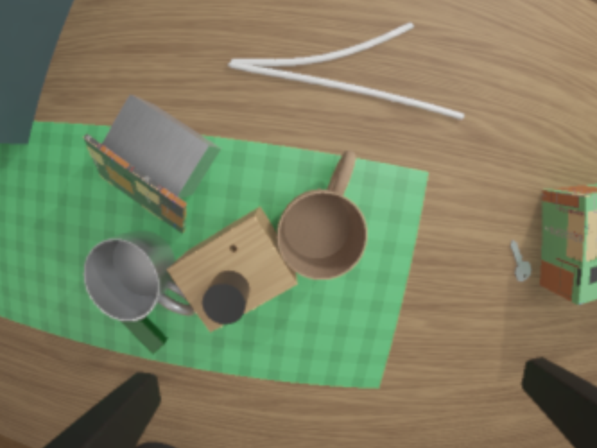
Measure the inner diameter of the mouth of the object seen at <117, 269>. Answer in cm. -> 7.0
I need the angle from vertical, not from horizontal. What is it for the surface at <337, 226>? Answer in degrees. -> 90
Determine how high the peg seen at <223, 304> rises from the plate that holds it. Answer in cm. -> 3.3
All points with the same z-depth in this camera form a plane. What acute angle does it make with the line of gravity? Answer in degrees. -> 80
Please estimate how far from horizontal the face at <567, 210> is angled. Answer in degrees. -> 90
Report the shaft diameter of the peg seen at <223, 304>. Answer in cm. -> 3.1
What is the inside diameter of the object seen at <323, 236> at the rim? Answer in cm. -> 6.7
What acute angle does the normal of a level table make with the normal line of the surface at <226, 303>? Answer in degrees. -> 0
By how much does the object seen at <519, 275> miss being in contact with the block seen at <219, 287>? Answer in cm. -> 23.2
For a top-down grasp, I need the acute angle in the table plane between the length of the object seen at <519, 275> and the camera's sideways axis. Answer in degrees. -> 61
